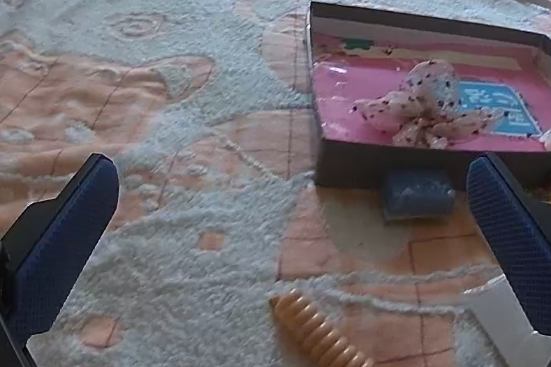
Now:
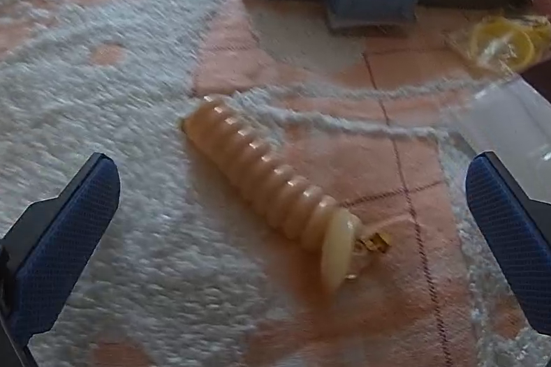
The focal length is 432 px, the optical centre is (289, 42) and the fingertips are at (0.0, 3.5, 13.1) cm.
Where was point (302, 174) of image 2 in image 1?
[353, 343]
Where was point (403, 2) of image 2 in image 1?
[444, 202]
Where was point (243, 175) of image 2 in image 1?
[314, 344]
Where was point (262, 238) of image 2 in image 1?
out of view
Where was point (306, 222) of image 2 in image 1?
out of view
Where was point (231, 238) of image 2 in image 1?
out of view
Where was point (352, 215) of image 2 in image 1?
out of view
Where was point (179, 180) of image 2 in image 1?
[267, 342]
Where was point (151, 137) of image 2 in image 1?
[248, 311]
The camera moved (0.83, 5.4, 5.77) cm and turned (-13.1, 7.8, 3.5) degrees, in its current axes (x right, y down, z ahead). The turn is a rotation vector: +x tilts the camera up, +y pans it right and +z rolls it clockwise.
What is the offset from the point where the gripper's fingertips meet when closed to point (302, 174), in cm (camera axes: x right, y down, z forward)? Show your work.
In image 1: (353, 343)
Lens distortion: too large to triangulate
Depth by eye ≈ 13.7 cm
Right of the camera = (x - centre x) * depth / focal length = (302 - 289) * 13.7 / 432 = 0.4 cm
Down from the camera = (y - centre y) * depth / focal length = (174 - 42) * 13.7 / 432 = 4.2 cm
Offset = (right, down, depth) - fingertips = (0.4, 4.2, 13.7) - (0.0, 3.5, 13.1) = (0.4, 0.7, 0.6) cm
Between the fingers? yes
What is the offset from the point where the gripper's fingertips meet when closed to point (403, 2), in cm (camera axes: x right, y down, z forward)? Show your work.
In image 1: (444, 202)
Lens distortion: too large to triangulate
Depth by eye ≈ 20.3 cm
Right of the camera = (x - centre x) * depth / focal length = (403 - 289) * 20.3 / 432 = 5.4 cm
Down from the camera = (y - centre y) * depth / focal length = (2 - 42) * 20.3 / 432 = -1.9 cm
Offset = (right, down, depth) - fingertips = (5.4, -1.9, 20.3) - (0.0, 3.5, 13.1) = (5.4, -5.4, 7.2) cm
Between the fingers? no
